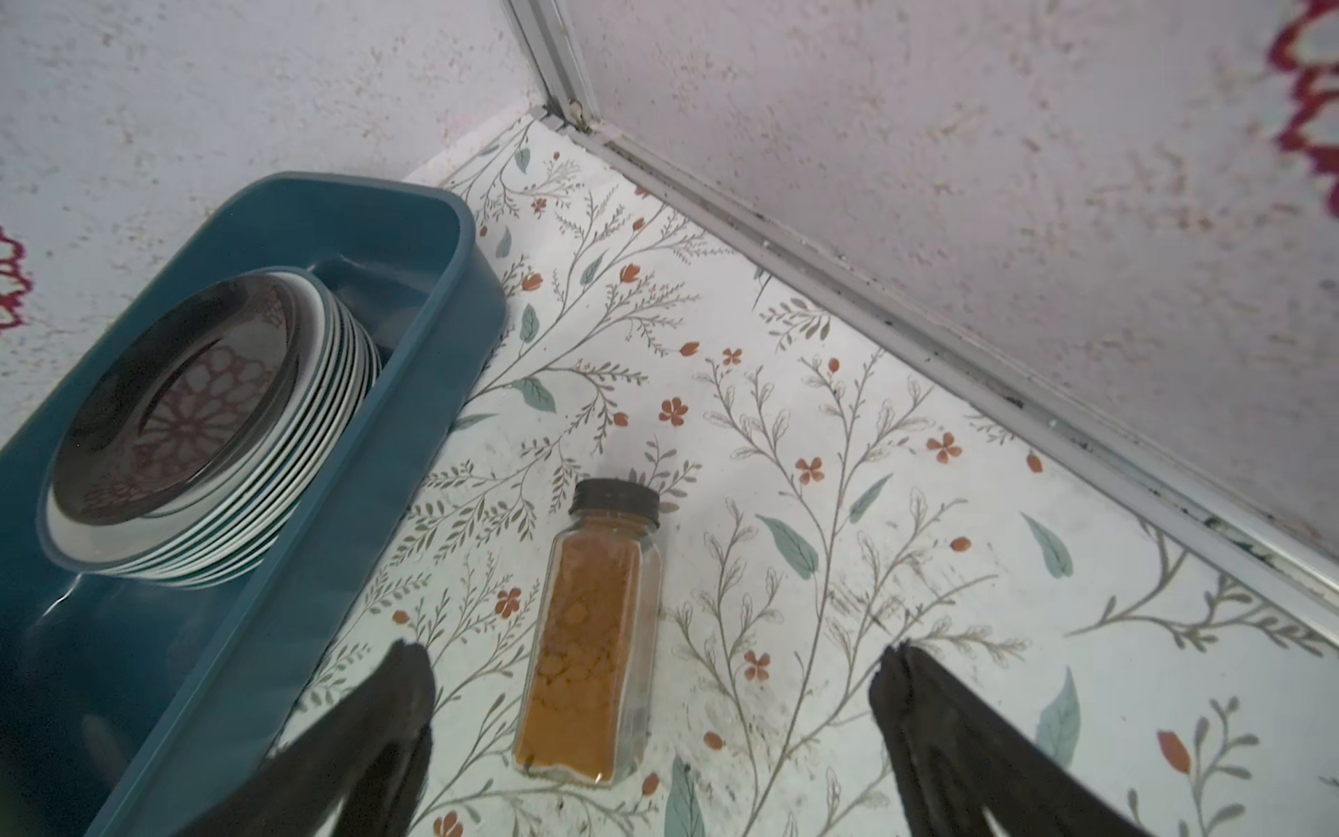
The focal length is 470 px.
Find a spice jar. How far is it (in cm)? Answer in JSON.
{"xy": [588, 687], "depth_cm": 17.7}
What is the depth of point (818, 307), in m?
0.271
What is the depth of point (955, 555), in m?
0.202
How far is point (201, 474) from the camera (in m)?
0.232
